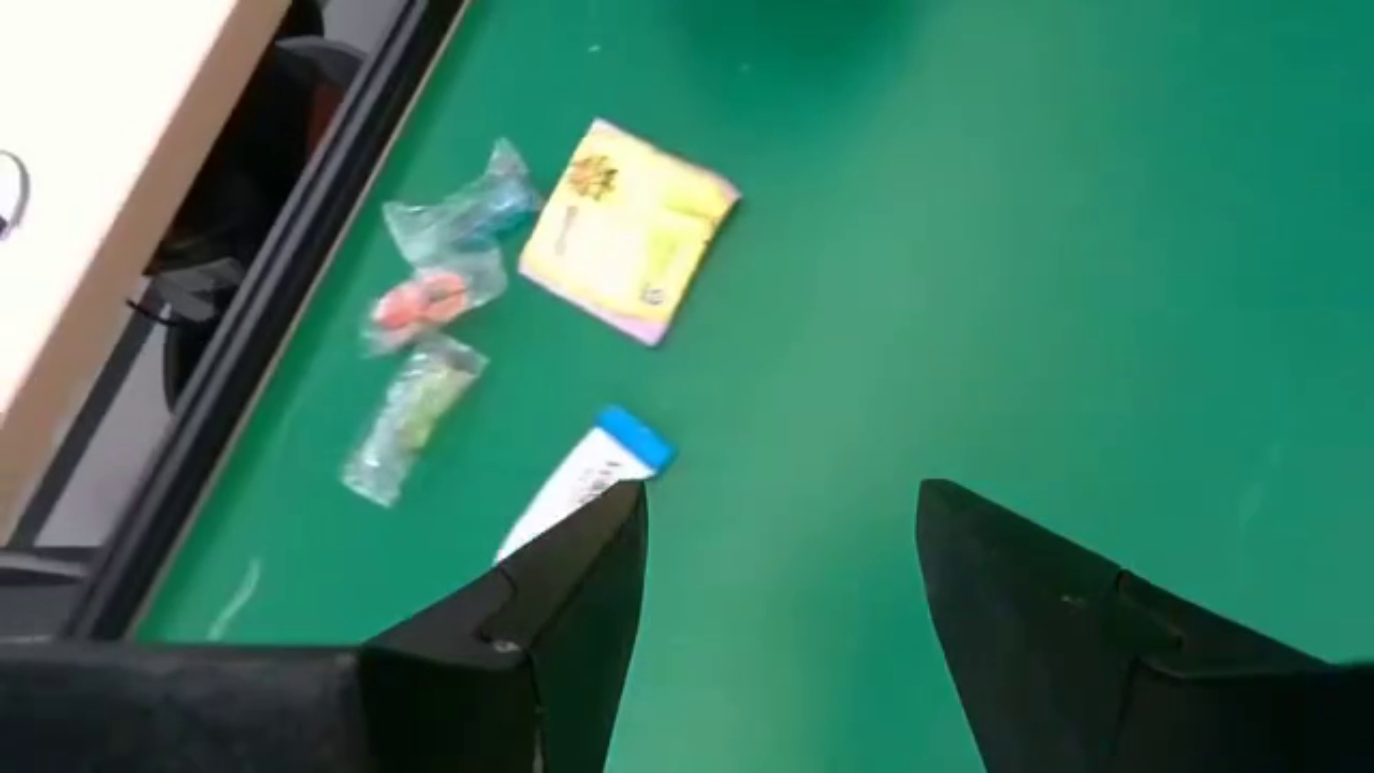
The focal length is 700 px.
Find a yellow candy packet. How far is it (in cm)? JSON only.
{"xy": [636, 207], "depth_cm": 31.6}
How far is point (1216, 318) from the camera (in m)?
0.261
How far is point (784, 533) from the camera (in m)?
0.279
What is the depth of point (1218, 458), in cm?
25.0
